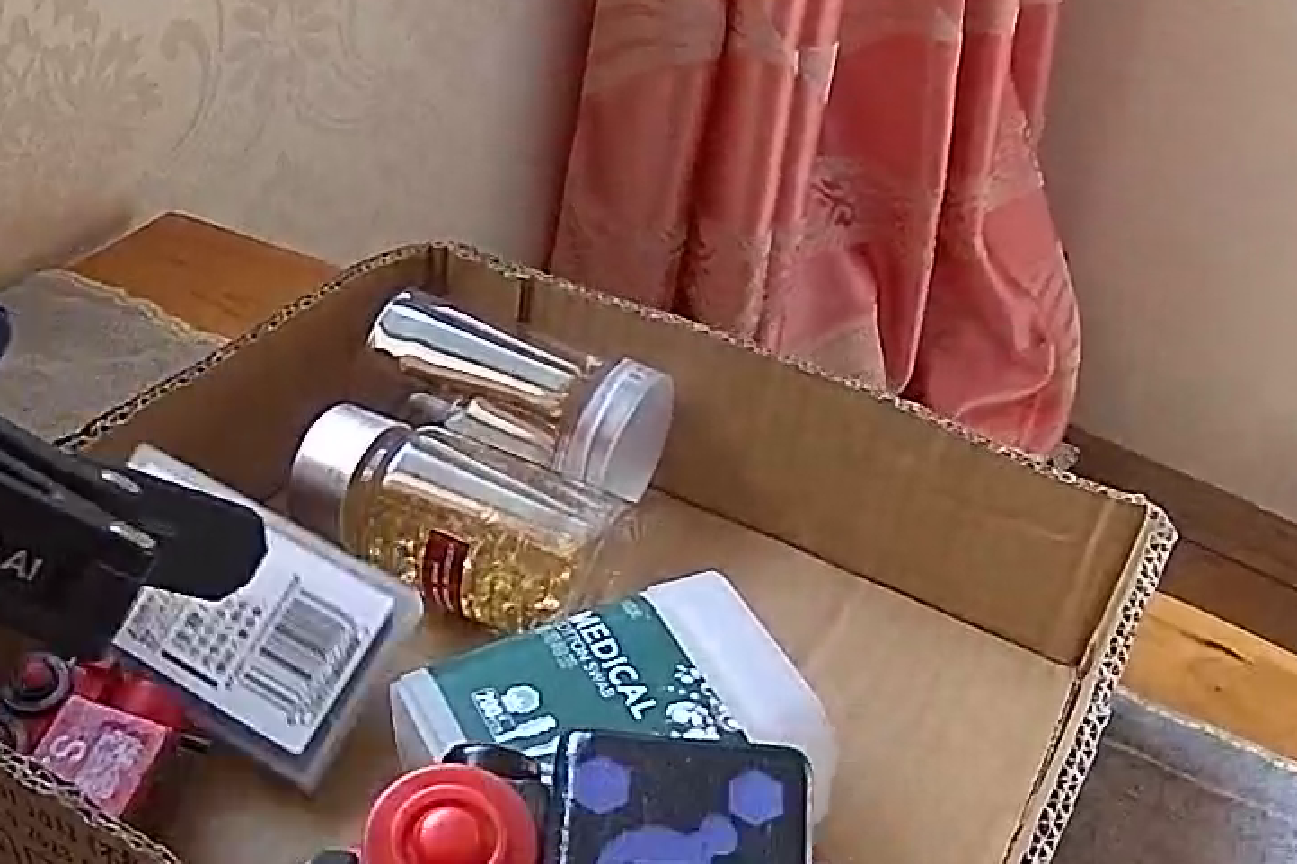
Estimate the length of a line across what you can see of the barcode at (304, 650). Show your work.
Real size ≈ 2.9 cm
Edges: (274, 704), (331, 604)
Apparent size = √((331 − 274)² + (704 − 604)²) = 115 px
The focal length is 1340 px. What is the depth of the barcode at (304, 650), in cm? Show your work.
Distance from the camera = focal length × real size / apparent size = 1340 × 2.9 / 115 = 33.8 cm
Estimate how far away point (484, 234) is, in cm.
92.4
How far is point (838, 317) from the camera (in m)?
1.098
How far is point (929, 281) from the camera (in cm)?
112.0
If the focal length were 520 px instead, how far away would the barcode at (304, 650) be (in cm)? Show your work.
Distance from the camera = focal length × real size / apparent size = 520 × 2.9 / 115 = 13.1 cm
